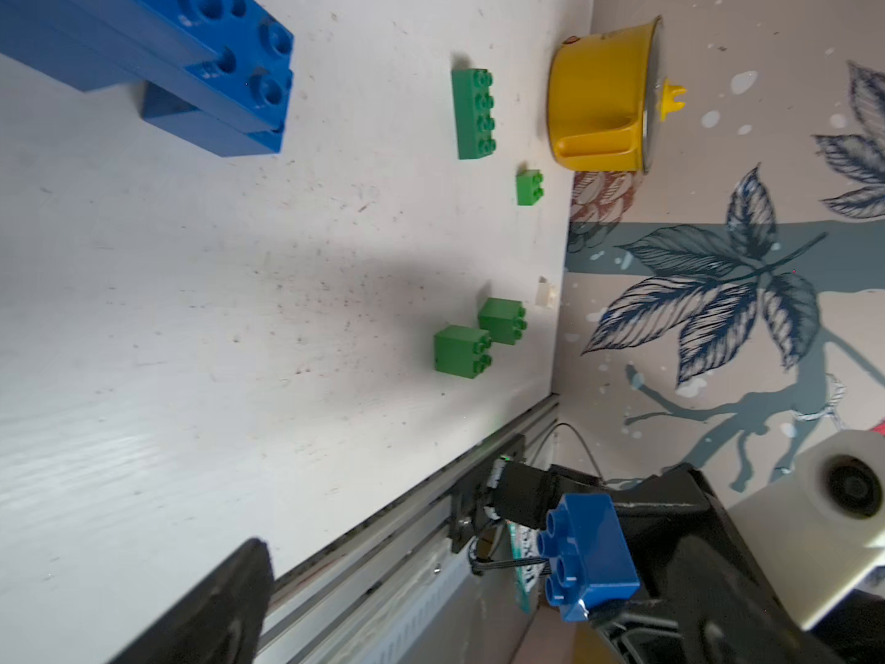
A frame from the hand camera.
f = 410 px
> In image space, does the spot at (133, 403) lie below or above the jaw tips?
Above.
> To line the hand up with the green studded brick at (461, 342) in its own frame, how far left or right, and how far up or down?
Left 0.6 cm, down 8.5 cm.
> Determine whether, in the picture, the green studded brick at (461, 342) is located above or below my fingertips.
Above.
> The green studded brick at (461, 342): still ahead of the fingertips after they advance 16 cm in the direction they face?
Yes.
